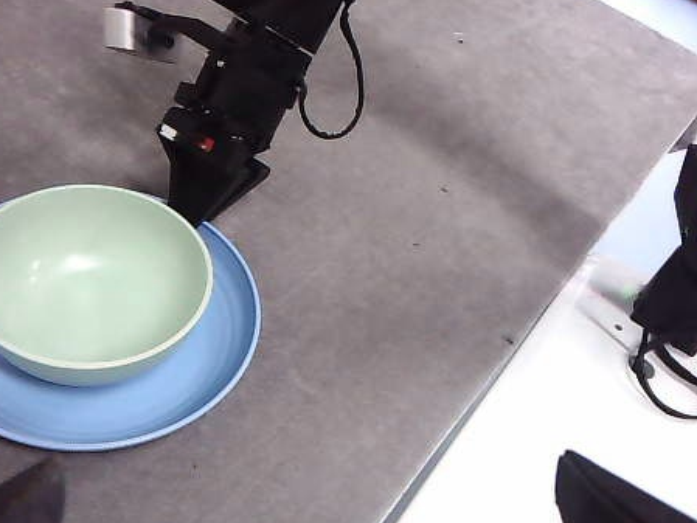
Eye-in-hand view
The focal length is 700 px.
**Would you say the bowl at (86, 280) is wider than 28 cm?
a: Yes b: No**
b

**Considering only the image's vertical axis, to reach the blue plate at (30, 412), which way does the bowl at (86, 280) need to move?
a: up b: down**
b

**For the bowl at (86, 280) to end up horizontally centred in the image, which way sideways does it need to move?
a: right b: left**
a

